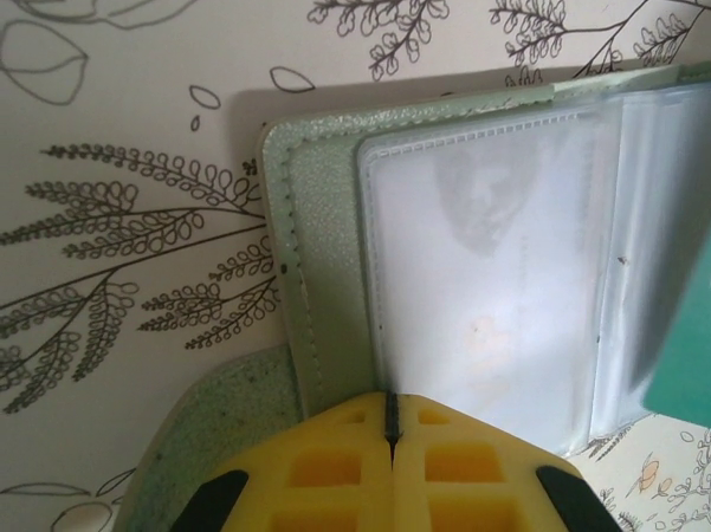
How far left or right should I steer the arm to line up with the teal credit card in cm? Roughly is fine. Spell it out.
eight centimetres to the right

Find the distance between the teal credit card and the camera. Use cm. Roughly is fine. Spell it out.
twelve centimetres

